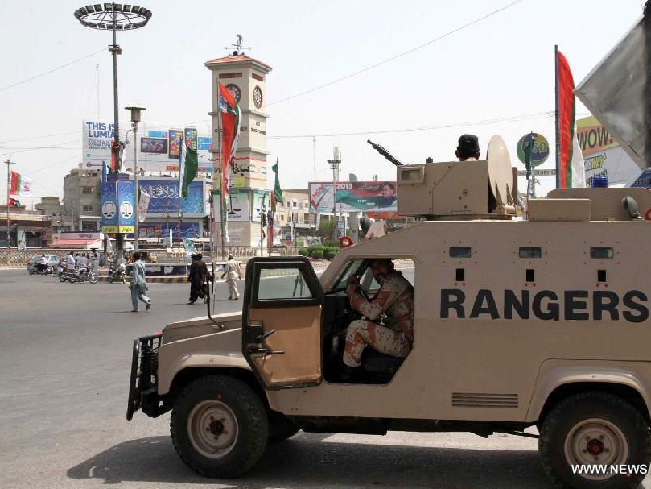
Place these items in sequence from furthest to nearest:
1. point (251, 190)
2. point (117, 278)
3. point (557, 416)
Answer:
point (251, 190), point (117, 278), point (557, 416)

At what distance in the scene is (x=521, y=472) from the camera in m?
6.03

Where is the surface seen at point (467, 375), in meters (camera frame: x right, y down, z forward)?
(1.04, 0.96, 5.51)

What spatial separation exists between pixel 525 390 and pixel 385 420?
108 cm

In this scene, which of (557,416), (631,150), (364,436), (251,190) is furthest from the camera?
(251,190)

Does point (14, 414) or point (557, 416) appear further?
point (14, 414)

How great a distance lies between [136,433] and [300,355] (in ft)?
8.04

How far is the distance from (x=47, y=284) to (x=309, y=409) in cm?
3556

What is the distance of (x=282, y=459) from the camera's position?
21.2 ft

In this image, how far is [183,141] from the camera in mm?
38921

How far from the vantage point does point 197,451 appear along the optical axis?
590 centimetres

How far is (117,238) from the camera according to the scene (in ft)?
147

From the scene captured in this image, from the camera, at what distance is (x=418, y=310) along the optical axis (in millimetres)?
5603

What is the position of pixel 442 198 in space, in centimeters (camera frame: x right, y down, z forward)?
(96, -38, 618)

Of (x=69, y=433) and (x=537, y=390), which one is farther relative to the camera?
(x=69, y=433)

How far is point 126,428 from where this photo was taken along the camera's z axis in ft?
24.7

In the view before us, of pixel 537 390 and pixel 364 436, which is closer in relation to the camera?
pixel 537 390

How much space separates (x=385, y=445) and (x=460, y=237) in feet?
7.70

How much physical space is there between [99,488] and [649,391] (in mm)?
4040

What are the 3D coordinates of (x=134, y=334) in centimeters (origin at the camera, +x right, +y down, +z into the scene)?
(-398, 188, 1569)

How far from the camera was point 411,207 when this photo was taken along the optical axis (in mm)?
6259

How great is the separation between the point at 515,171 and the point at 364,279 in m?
1.84

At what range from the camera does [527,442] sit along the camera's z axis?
7.01 m
